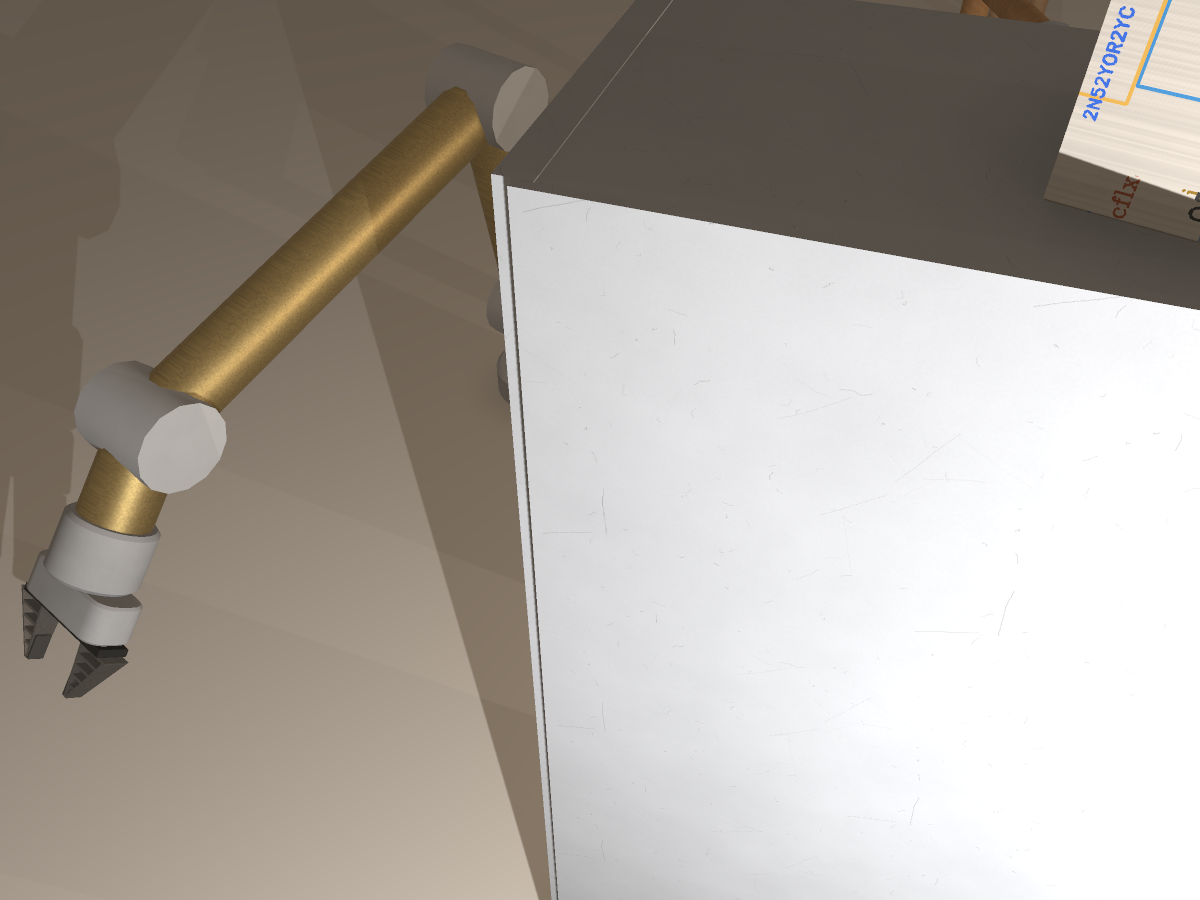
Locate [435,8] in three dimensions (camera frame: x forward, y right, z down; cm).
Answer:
(181.4, -29.4, -78.9)

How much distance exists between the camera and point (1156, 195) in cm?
24.2

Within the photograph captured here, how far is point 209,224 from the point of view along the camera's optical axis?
130.4 cm

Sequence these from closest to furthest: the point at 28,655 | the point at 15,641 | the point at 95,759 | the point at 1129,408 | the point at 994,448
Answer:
the point at 1129,408, the point at 994,448, the point at 28,655, the point at 95,759, the point at 15,641

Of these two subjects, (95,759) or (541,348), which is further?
(95,759)

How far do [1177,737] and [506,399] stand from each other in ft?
2.609

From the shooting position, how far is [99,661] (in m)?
0.677

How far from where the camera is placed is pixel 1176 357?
234mm

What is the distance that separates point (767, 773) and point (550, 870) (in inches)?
8.12

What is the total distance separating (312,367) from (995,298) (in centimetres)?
95.2

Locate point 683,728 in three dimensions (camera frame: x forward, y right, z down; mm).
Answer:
(413, 34, 113)

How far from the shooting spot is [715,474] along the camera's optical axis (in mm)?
309

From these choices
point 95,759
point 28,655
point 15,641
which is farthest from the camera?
point 15,641

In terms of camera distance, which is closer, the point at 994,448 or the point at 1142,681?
the point at 994,448

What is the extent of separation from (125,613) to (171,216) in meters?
0.792

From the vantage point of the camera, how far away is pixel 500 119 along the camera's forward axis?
0.785 metres

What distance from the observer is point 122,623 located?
2.249 ft

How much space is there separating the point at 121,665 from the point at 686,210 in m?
0.592

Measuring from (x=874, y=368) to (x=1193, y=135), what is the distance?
87 mm

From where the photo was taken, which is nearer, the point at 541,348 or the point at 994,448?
the point at 994,448

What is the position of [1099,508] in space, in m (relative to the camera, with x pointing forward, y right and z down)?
(0.270, 0.133, 0.016)

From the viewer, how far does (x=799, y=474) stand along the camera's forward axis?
11.71 inches

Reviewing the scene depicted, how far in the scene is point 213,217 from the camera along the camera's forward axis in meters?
1.316
